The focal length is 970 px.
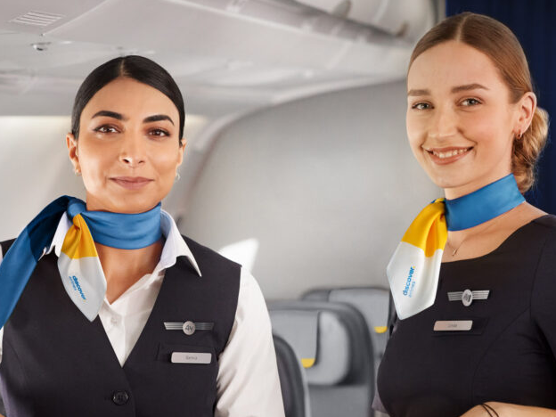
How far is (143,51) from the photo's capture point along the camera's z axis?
381 centimetres

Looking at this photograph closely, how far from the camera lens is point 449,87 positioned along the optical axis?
5.82ft

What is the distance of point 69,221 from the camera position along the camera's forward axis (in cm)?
196

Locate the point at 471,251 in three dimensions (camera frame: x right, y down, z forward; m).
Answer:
(0.36, 0.08, 1.79)

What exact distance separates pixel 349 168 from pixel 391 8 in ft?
6.64

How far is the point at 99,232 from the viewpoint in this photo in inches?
76.1

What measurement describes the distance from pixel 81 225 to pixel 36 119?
3.17 meters

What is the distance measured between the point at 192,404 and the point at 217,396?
8 cm

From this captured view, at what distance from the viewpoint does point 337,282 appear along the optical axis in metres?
7.68

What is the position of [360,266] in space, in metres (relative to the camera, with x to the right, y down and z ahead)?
(0.65, 0.46, 7.62)

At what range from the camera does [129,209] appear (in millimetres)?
1921

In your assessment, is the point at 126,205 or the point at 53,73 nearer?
the point at 126,205

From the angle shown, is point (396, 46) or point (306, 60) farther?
point (396, 46)

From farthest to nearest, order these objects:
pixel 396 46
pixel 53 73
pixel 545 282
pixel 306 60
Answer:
1. pixel 396 46
2. pixel 306 60
3. pixel 53 73
4. pixel 545 282

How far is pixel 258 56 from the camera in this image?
4613mm

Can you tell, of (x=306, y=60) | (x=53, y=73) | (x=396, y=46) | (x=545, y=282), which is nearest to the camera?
(x=545, y=282)

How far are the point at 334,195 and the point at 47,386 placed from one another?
5.84m

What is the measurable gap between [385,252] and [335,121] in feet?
3.59

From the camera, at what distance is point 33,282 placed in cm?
195

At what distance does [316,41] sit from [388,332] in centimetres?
315

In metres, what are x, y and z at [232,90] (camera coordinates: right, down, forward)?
(-0.27, -0.70, 5.77)

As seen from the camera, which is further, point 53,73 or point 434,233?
point 53,73

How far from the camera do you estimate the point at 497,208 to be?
1798mm
